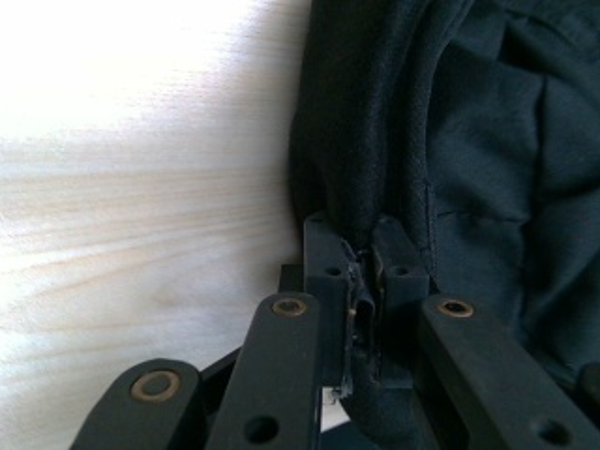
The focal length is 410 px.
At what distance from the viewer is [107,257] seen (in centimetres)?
11.8

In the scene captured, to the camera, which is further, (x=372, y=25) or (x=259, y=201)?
(x=259, y=201)

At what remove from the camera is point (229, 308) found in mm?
137

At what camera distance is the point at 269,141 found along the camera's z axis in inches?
5.37

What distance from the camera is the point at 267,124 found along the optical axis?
0.14 meters

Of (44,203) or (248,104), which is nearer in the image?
(44,203)

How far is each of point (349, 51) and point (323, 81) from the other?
0.01 meters

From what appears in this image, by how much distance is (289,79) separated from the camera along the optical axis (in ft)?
0.45

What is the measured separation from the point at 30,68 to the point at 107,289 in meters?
0.06

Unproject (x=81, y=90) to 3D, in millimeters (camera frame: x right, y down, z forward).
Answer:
(-58, -36, 110)

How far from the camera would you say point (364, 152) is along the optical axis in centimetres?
9.9

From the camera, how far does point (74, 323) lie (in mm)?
116

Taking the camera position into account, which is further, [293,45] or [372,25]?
[293,45]

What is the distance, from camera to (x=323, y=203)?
0.12 m

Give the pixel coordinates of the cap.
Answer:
[555,169]

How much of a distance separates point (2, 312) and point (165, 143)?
2.42 inches

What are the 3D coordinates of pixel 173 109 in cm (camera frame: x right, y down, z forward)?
(-3.7, -3.4, 12.1)

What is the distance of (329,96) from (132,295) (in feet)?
0.26
